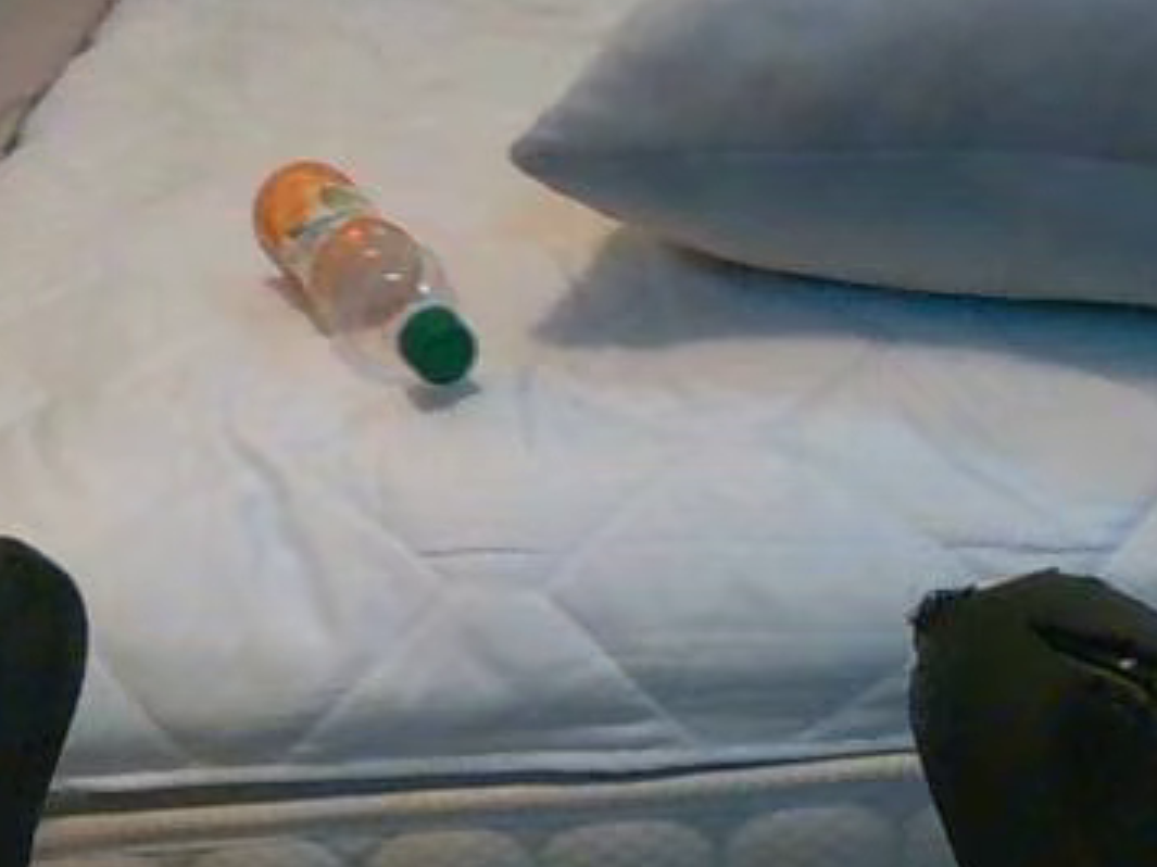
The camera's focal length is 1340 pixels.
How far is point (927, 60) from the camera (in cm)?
47.6
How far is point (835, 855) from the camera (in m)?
0.510
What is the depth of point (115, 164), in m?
0.893
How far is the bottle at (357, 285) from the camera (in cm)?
60.5
